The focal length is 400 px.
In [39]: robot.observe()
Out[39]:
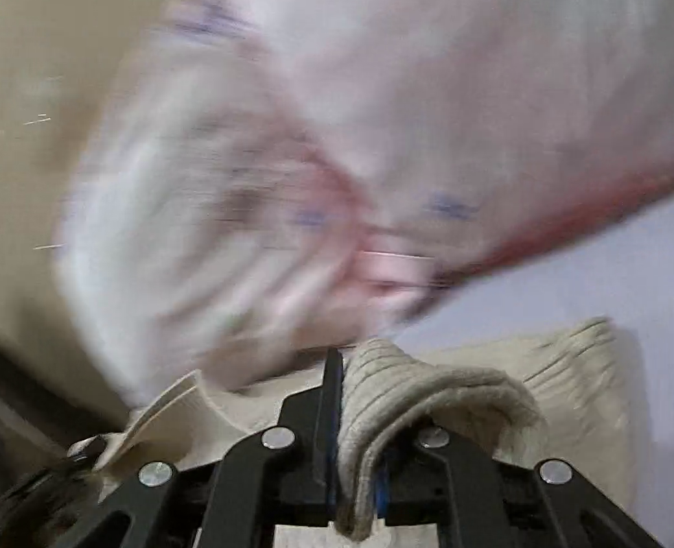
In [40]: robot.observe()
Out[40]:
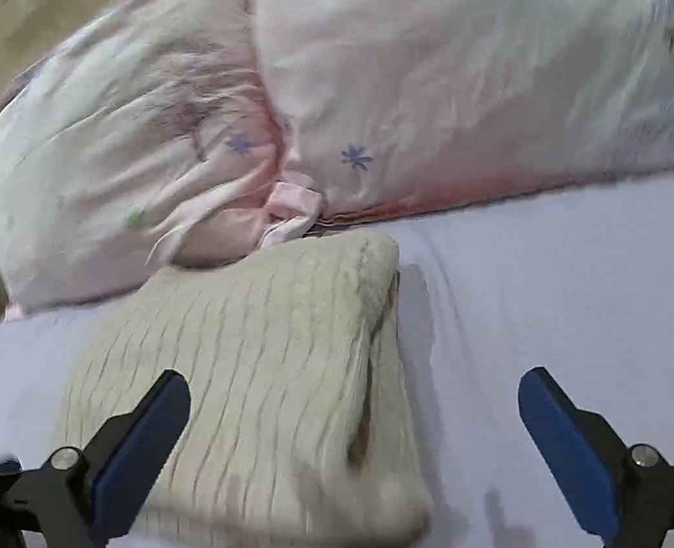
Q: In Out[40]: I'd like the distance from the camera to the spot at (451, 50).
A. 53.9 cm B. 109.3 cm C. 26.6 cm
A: C
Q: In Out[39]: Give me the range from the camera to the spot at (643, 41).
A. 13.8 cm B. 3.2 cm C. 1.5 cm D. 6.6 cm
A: A
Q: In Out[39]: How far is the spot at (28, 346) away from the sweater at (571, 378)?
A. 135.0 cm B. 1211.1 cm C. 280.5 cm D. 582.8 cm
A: A
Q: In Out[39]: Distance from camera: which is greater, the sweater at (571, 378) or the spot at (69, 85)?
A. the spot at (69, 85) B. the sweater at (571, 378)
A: A
